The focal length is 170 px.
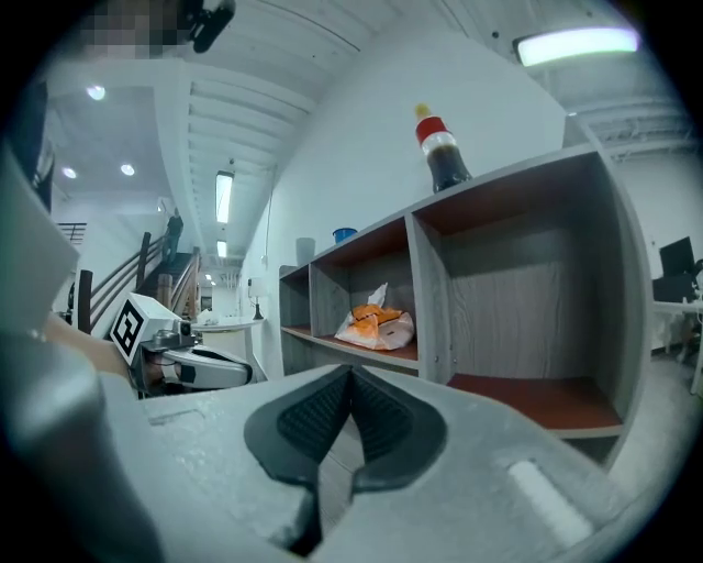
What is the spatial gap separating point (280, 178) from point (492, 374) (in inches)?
77.80

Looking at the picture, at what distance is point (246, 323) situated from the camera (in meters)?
1.029

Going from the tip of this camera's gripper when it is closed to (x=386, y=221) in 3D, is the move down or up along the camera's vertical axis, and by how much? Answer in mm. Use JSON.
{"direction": "up", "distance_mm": 148}

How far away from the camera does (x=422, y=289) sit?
202mm

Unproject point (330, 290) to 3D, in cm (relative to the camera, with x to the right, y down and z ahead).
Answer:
(-6.7, 2.5, 47.3)

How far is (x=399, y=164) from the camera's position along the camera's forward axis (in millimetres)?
385

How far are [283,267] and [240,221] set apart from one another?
3.033 metres

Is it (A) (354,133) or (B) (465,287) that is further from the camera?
(A) (354,133)

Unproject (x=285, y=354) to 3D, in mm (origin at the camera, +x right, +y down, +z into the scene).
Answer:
(-291, 308, 646)

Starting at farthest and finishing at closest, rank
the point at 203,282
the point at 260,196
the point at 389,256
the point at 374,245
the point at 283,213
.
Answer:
the point at 203,282 → the point at 260,196 → the point at 283,213 → the point at 389,256 → the point at 374,245

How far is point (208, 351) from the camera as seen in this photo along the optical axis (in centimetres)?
17.7

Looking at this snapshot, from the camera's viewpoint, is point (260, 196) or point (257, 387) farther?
point (260, 196)

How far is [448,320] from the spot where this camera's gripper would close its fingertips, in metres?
0.226

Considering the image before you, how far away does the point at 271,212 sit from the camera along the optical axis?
156.1 centimetres

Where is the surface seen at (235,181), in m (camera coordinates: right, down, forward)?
(-1.658, -1.415, 1.840)

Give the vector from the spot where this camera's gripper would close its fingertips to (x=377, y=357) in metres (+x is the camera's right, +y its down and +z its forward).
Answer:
(0.045, 0.067, 0.143)

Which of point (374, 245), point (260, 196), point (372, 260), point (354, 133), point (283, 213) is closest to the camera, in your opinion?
point (374, 245)

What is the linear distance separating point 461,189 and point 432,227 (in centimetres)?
9.6

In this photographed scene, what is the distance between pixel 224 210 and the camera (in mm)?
1906

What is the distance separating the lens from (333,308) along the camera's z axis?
47.3 cm

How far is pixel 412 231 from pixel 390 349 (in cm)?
18.5

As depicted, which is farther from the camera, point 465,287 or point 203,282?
point 203,282

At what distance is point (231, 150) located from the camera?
135.6cm

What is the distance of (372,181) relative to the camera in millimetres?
461

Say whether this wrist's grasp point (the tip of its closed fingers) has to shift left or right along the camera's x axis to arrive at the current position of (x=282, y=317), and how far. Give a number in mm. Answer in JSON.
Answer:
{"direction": "left", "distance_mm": 292}

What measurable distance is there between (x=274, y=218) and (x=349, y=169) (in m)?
1.180

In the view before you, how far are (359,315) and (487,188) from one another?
1.012ft
